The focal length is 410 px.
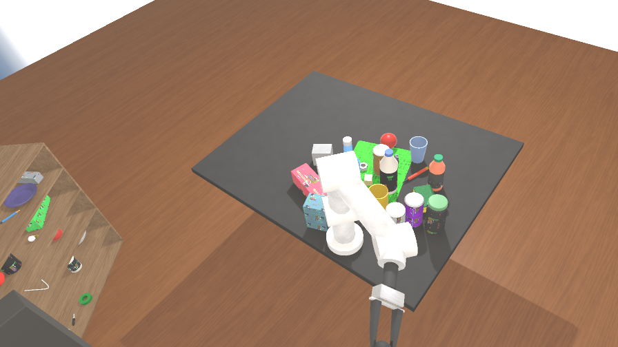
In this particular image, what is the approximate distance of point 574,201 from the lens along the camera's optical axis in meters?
2.34

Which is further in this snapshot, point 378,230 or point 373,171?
point 373,171

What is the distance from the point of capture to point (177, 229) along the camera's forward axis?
259.5 centimetres

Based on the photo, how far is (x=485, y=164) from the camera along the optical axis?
161.2cm

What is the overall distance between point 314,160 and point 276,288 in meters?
0.87

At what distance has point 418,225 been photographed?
4.759 ft

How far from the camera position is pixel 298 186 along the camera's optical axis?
64.84 inches

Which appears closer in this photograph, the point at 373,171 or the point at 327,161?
the point at 327,161

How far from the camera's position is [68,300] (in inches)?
84.15

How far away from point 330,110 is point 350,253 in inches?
32.11

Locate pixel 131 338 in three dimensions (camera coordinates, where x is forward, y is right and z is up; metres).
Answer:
(2.136, -0.928, -0.863)

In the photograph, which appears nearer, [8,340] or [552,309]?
[8,340]

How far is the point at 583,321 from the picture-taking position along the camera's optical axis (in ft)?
6.20

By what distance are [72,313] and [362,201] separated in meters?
1.99

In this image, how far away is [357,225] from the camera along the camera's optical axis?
1.45 metres

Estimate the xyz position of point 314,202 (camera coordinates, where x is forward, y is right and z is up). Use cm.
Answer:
(143.5, 2.1, -10.3)

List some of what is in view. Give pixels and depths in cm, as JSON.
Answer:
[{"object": "cup", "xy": [418, 149], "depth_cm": 159.2}, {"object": "block", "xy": [321, 151], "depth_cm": 168.3}, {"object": "can", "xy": [414, 208], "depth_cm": 137.7}, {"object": "bottle", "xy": [389, 171], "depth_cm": 148.1}]

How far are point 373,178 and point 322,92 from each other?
65.2 cm
